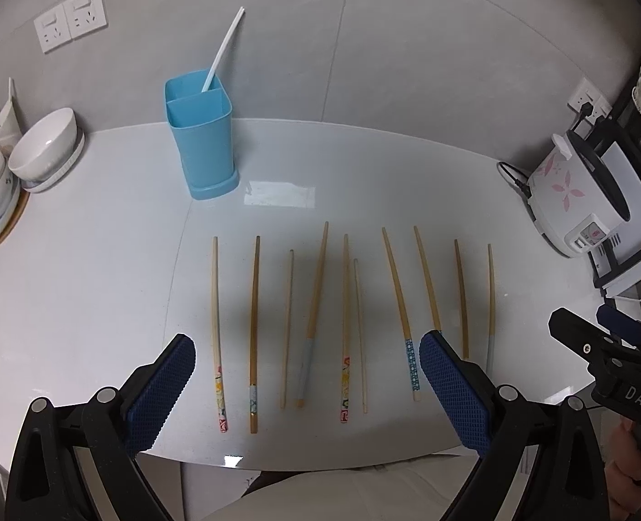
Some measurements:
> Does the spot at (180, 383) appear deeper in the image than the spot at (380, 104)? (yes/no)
no
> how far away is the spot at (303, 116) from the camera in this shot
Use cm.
approx. 46.9 centimetres
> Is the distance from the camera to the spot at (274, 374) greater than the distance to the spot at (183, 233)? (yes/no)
no
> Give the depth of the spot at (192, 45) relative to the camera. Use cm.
approx. 31.1 centimetres
